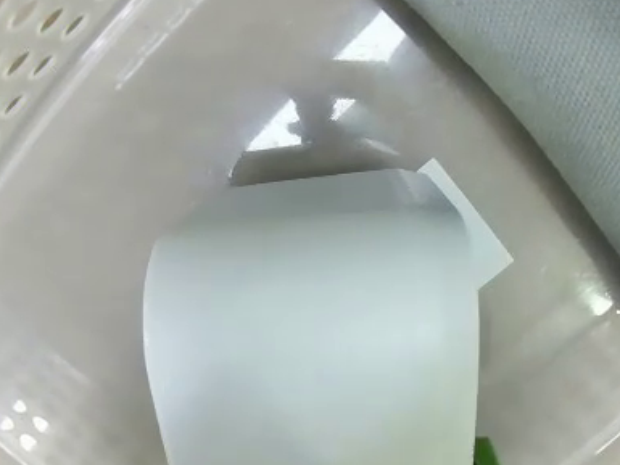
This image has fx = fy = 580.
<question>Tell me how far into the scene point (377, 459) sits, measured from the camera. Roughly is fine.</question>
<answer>Roughly 0.08 metres from the viewpoint.</answer>
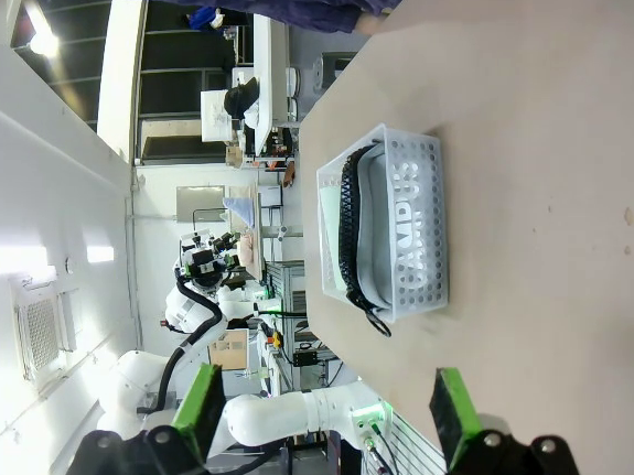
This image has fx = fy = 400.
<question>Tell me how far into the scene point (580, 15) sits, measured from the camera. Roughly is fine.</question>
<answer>Roughly 0.22 metres from the viewpoint.</answer>
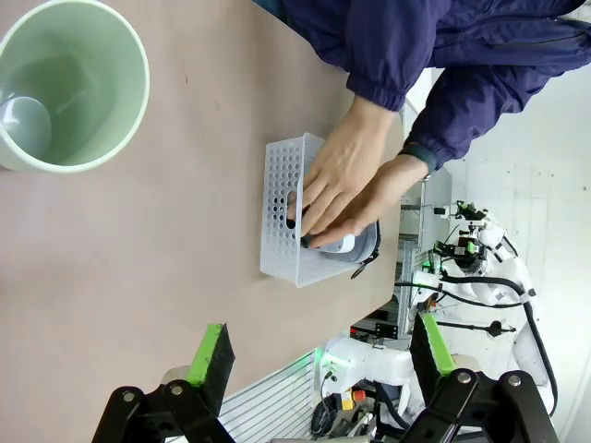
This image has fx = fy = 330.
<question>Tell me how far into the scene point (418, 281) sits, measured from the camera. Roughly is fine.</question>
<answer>Roughly 2.10 metres from the viewpoint.</answer>
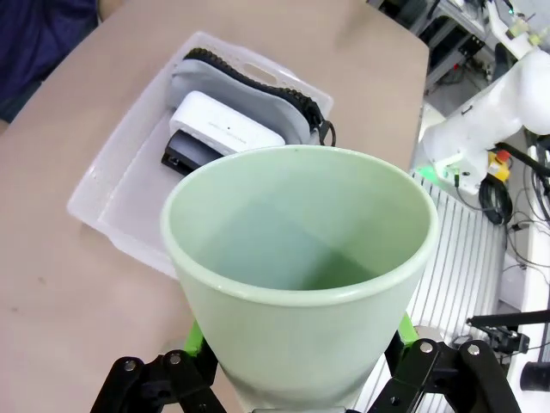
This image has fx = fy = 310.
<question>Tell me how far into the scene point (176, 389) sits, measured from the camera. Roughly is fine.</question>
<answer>Roughly 0.09 metres from the viewpoint.</answer>
